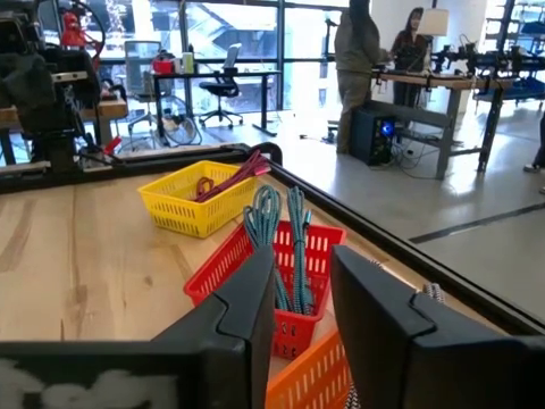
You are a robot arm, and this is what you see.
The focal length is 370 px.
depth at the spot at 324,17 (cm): 449.5
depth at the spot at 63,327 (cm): 33.0
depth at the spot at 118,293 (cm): 37.6
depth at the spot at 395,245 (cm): 44.6
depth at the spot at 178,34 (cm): 398.2
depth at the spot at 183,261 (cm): 43.4
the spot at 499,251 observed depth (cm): 207.6
